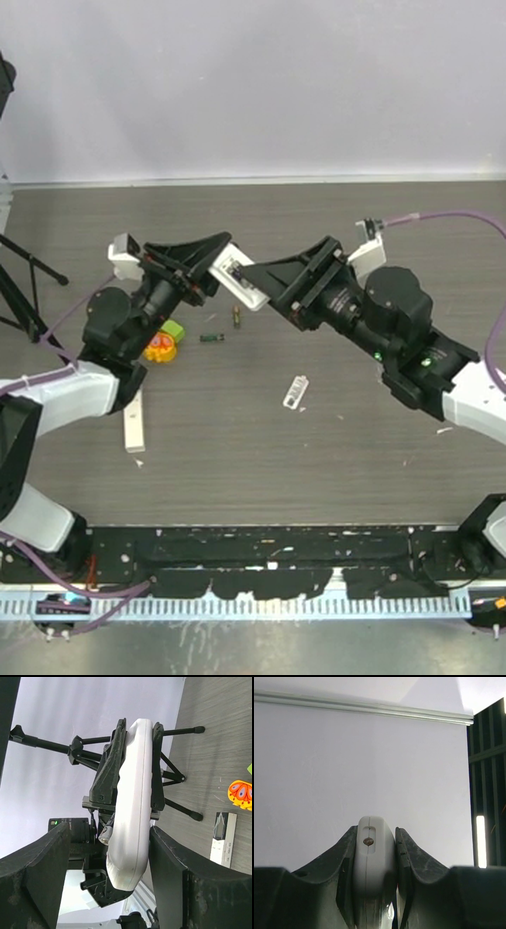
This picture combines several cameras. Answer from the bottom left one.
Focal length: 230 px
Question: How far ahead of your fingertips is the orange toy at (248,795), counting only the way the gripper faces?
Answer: 16.3cm

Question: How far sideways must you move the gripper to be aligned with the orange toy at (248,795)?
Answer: Right by 22.4cm

